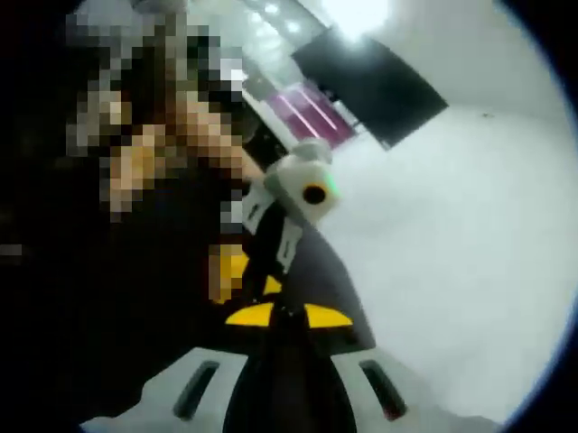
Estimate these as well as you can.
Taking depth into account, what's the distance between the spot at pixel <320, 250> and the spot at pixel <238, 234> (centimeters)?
Around 45.2 centimeters.
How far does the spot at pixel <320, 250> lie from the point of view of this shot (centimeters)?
Around 58.2 centimeters.
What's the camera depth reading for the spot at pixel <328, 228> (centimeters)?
Around 108.7 centimeters.
